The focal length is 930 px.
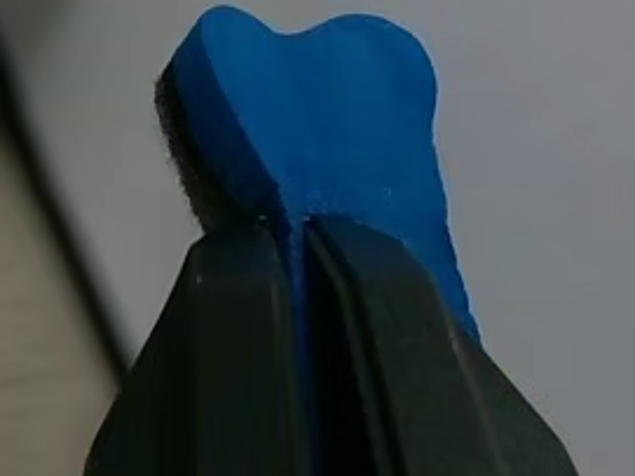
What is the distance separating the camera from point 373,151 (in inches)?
4.49

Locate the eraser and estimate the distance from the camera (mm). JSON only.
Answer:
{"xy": [326, 116], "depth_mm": 114}

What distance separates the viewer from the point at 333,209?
0.333 ft

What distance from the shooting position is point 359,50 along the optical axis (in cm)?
12.5

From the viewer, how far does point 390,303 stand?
0.076 meters

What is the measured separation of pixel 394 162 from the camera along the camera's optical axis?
0.380 feet

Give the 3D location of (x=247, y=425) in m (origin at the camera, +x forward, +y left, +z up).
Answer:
(0.066, 0.005, -0.013)

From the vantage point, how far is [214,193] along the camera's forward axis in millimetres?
105

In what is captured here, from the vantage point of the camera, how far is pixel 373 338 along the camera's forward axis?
73 mm

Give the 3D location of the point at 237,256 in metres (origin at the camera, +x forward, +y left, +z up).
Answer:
(0.082, 0.007, -0.002)

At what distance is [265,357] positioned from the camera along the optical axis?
2.79 inches
